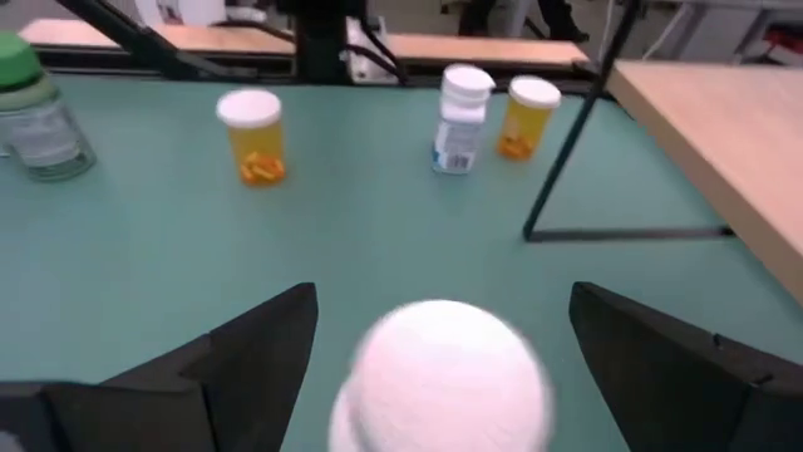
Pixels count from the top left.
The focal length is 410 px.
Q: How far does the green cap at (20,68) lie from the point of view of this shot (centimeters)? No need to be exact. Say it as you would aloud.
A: Twenty-seven centimetres.
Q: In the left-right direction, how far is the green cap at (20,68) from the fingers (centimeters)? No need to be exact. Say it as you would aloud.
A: Left by twenty-seven centimetres.
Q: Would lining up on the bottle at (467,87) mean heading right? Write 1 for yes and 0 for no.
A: 1
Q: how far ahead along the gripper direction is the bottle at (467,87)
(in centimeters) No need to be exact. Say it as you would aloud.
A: Twenty-four centimetres.
